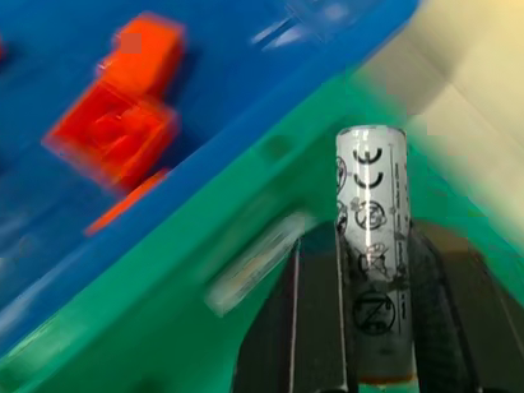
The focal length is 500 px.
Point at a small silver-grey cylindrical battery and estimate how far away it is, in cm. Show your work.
Pixel: (374, 218)
Edge pixels: (372, 125), (377, 383)
Span in the image = √((377 - 372)² + (383 - 125)²) = 258 px
Actual span ≈ 4.7 cm
Distance = focal length · actual span / span in the image = 500 · 4.7 / 258 = 9.1 cm
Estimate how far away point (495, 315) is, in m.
0.066
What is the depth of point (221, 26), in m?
0.225
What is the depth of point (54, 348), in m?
0.117
